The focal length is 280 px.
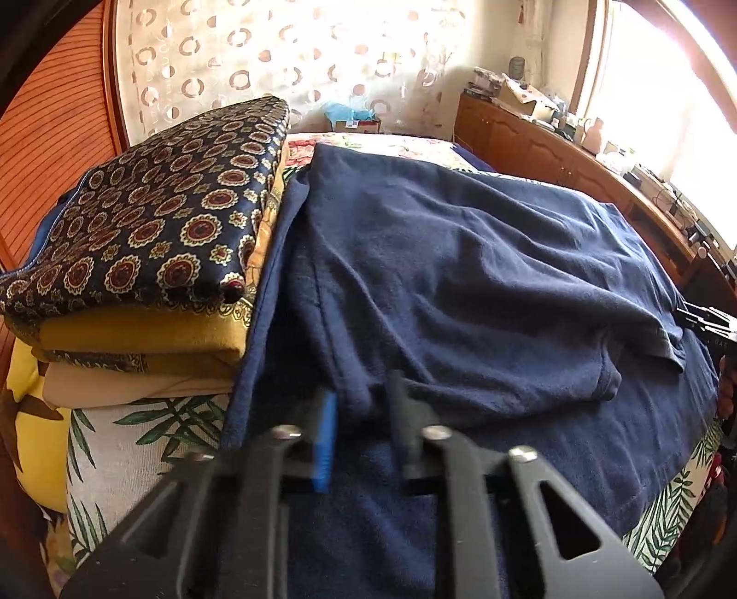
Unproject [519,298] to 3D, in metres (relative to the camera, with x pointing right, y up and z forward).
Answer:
(0.090, 0.007, 0.145)

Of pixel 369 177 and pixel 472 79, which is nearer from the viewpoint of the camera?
pixel 369 177

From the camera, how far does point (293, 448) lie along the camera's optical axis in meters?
0.072

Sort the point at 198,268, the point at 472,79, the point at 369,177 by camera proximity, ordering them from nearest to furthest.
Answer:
the point at 198,268 < the point at 369,177 < the point at 472,79

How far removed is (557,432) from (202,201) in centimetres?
19.6

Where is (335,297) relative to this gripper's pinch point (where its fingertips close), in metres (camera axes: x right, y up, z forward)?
(-0.012, 0.041, 0.001)

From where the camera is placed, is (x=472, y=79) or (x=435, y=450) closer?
(x=435, y=450)

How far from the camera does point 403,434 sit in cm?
7.8

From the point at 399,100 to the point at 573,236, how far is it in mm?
1882

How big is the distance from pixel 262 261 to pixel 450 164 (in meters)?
1.121

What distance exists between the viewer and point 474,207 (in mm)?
216

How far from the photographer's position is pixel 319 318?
0.123 meters

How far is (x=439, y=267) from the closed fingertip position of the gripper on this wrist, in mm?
76

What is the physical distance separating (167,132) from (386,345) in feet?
0.861

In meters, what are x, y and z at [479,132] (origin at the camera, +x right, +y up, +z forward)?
(0.805, 1.220, 1.560)

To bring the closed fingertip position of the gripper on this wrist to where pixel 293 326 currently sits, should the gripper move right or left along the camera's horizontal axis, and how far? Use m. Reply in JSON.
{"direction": "left", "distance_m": 0.031}

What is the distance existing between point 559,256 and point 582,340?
3.44 inches

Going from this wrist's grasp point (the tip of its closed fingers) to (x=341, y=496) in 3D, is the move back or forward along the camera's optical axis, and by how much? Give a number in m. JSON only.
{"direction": "back", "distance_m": 0.038}

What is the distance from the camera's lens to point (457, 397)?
0.114 meters

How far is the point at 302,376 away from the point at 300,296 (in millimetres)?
36

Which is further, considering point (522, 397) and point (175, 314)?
point (522, 397)

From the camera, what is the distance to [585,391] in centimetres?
12.0

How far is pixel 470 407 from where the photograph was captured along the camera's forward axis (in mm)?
113

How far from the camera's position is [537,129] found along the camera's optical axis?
1.106m

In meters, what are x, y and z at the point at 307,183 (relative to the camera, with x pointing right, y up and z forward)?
(-0.041, 0.095, 0.196)

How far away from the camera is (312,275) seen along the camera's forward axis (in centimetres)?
13.6

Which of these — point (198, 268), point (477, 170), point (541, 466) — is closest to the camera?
point (541, 466)
